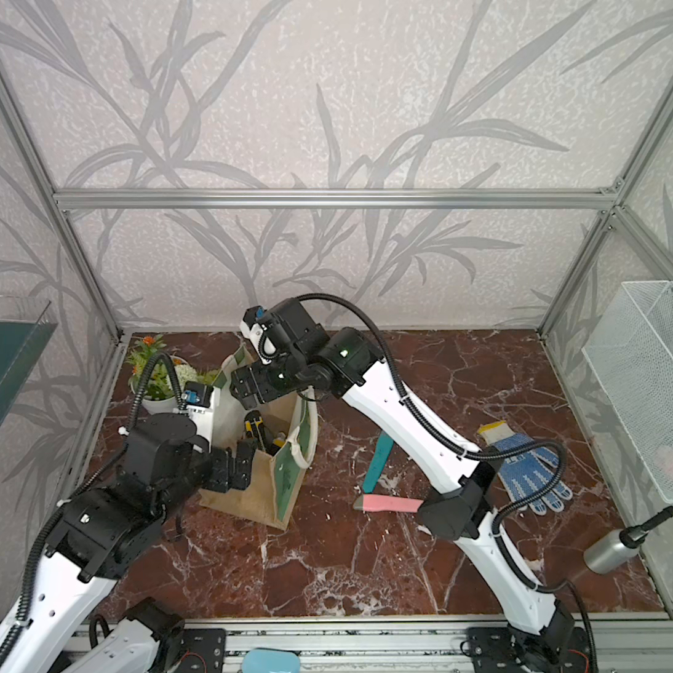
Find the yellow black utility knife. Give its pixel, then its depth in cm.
(254, 422), 99.0 cm
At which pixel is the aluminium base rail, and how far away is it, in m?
(184, 651), 0.746 m
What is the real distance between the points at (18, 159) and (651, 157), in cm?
122.5
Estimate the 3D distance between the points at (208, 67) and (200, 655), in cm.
100.0
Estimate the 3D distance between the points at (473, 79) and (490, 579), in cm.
83.5
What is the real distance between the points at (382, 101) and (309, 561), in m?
0.869
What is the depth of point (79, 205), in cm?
96.5
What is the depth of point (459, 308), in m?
1.236
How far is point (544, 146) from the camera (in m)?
0.904
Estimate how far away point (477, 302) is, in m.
1.218
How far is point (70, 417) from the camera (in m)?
1.069
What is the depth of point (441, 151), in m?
0.911
